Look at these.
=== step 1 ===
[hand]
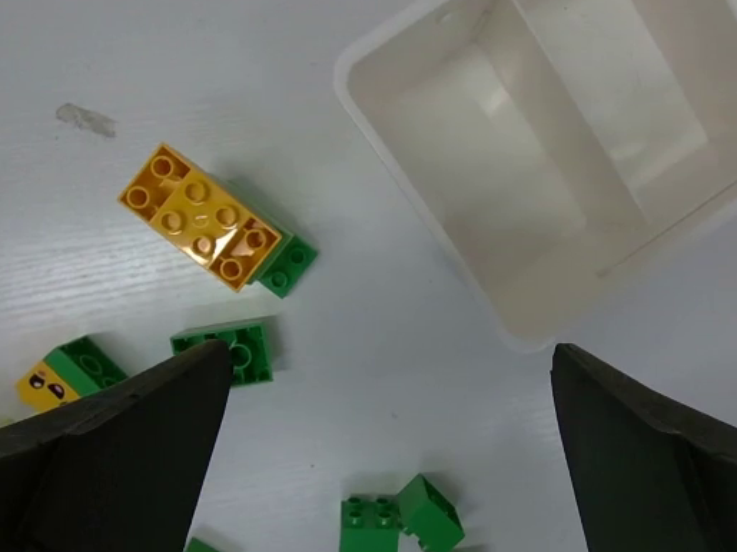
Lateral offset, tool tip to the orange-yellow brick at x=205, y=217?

Roughly 3.2 inches left for the orange-yellow brick at x=205, y=217.

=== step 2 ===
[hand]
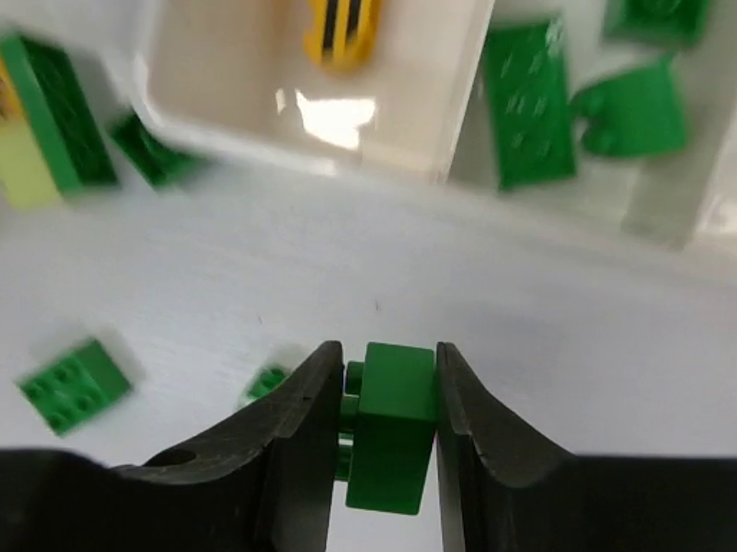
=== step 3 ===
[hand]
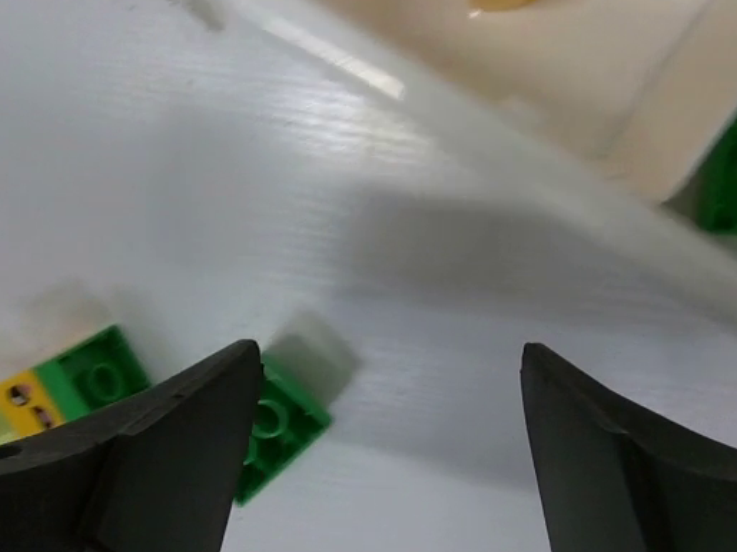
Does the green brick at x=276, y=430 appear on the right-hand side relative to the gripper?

nope

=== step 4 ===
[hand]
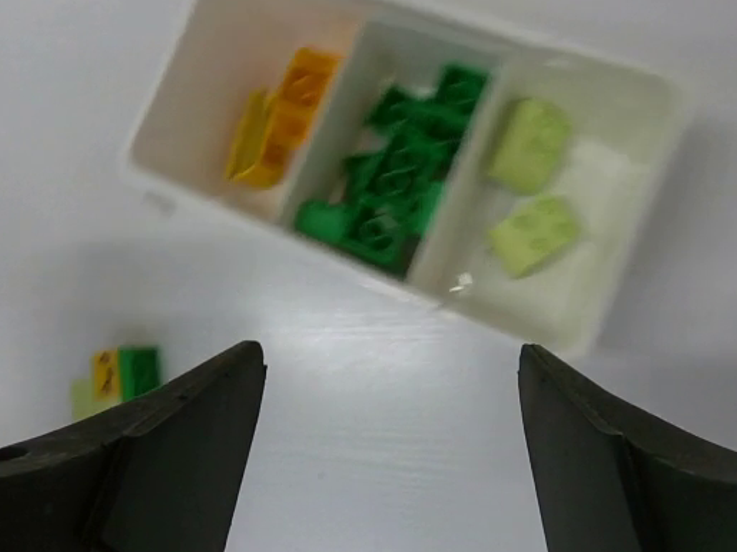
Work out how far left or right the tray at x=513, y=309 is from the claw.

From here, 2.6 inches right.

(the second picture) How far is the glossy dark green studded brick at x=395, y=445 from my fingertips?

My estimate: 1.0 inches.

